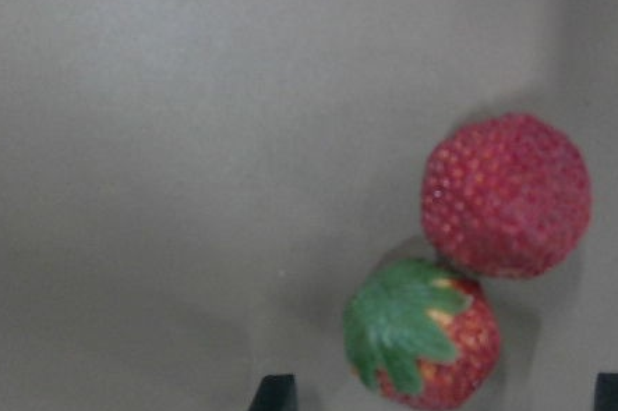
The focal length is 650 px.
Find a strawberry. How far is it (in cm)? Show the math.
Position in the image: (420, 325)
Edge pixels: (346, 306), (495, 363)
Apparent size = sqrt((495 - 346)**2 + (363 - 306)**2) = 160 px
True size ~ 3.2 cm
Distance = focal length * true size / apparent size = 650 * 3.2 / 160 = 13.0 cm
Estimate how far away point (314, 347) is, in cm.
15.4
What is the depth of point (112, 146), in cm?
13.3
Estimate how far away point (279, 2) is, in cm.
12.5
